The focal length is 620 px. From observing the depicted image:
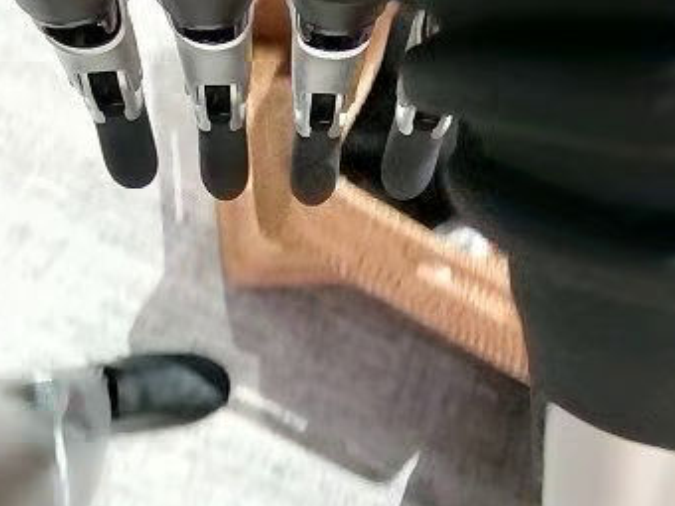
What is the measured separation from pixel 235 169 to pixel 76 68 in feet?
0.192

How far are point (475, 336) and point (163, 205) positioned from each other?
31.3 centimetres

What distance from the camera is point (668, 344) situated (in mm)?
55

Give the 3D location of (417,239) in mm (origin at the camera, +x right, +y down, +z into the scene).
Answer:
(49, -8, 393)

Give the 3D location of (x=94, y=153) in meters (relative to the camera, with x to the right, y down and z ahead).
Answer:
(-0.236, -0.097, 0.579)

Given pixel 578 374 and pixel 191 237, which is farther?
pixel 191 237

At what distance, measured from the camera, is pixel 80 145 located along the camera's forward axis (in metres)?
0.577

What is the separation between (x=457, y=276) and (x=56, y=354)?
346mm

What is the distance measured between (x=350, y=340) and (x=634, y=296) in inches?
21.81

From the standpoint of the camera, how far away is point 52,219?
1.791ft

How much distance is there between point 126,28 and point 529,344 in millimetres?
107

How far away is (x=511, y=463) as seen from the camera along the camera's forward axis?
0.618 meters

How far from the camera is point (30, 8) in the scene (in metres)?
0.107

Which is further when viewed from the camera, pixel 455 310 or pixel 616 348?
pixel 455 310

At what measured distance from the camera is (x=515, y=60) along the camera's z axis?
5.7 cm

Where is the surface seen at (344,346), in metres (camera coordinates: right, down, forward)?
(0.006, 0.091, 0.597)

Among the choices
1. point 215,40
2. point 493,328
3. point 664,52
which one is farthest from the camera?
point 493,328

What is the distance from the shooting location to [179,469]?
511 millimetres

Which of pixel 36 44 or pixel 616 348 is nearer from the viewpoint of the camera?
pixel 616 348

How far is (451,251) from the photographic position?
0.396 m

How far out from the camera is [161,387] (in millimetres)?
494

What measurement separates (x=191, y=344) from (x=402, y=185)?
41.9 centimetres

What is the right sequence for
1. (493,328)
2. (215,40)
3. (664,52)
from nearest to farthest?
(664,52)
(215,40)
(493,328)
